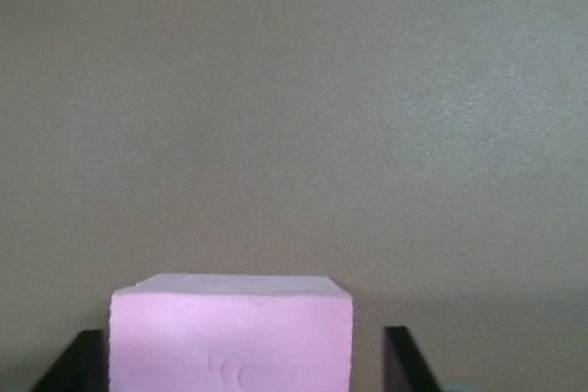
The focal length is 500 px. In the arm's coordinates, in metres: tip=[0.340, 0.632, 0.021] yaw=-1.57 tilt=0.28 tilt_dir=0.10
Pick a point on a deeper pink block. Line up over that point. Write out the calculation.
Deeper pink block: pixel (232, 365)
Where the gripper would land: (247, 337)
Offset right in the picture ≈ 0.000 m
Offset up in the picture ≈ 0.000 m
Picture right, in the arm's axes = (cos(yaw), sin(yaw)) = (cos(-1.57), sin(-1.57)) = (0.001, -1.000)
Picture up, in the arm's axes = (-sin(yaw), cos(yaw)) = (1.000, 0.001)
Move = offset right × picture right + offset up × picture up = 0.000 × (0.001, -1.000) + 0.000 × (1.000, 0.001) = (0.000, 0.000) m
Goal = tip + move = (0.340, 0.632) + (0.000, 0.000) = (0.340, 0.632) m
Length of the move = √(0.000² + 0.000²) = 0.000 m
Lined up before the move (within 0.02 m)? 0.000 < 0.02, so yes
